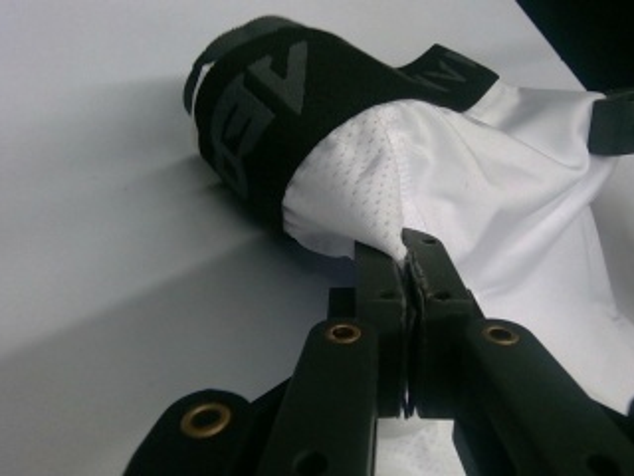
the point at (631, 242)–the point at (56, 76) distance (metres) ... 0.32
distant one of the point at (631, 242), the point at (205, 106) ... point at (631, 242)
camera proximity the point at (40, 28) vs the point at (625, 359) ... point at (40, 28)
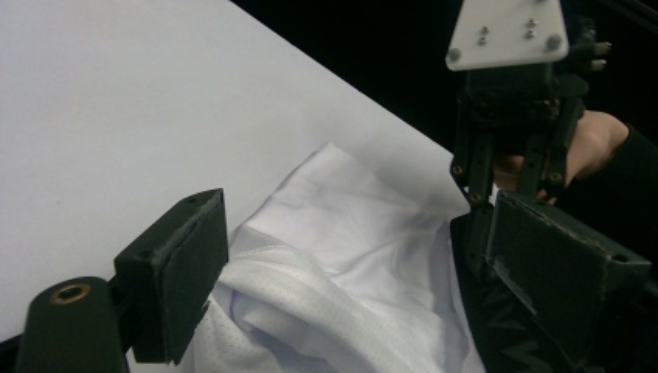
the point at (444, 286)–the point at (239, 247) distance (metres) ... 0.15
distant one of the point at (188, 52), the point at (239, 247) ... point at (188, 52)
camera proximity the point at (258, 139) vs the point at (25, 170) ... point at (25, 170)
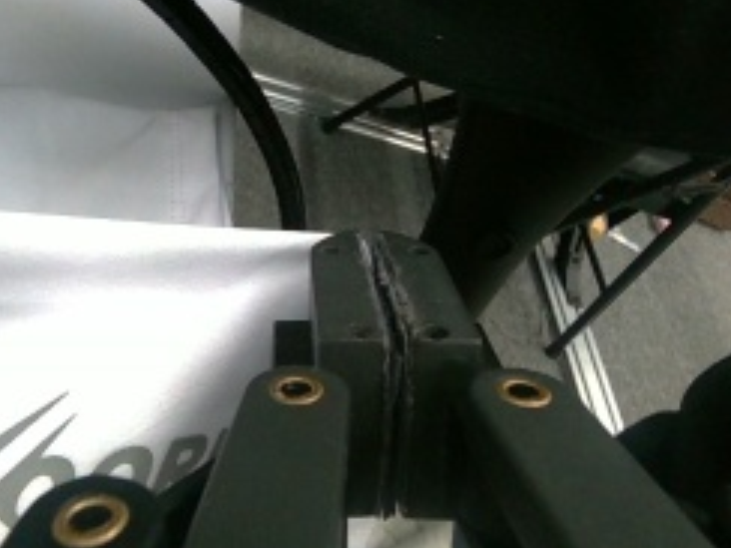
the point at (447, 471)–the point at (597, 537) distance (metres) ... 0.03
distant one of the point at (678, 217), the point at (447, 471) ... point at (678, 217)
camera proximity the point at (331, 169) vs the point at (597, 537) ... point at (597, 537)
